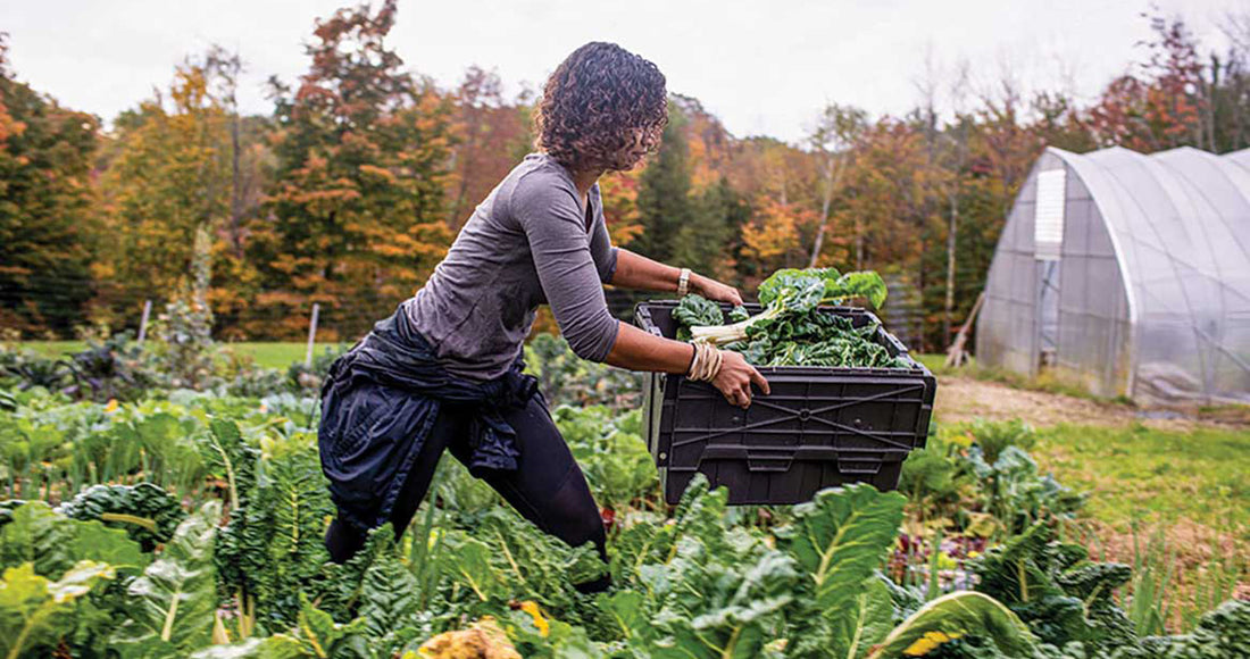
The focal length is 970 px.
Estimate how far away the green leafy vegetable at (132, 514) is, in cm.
169.2
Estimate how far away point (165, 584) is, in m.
1.331
